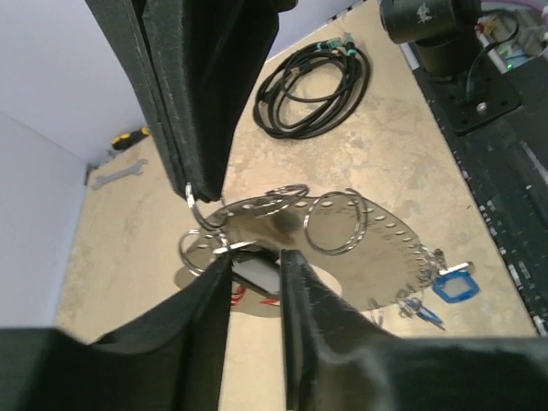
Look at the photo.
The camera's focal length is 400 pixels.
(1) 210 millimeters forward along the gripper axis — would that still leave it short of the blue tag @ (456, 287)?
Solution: No.
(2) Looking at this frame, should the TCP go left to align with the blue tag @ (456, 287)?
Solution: No.
